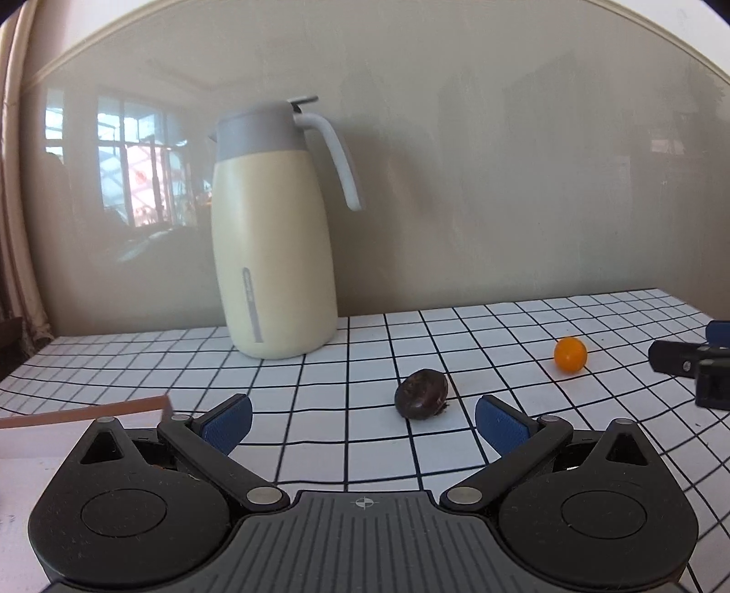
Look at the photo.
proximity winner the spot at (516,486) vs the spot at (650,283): spot at (516,486)
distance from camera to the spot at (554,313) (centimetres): 41.2
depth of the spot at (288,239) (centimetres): 32.2
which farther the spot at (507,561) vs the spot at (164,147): spot at (164,147)
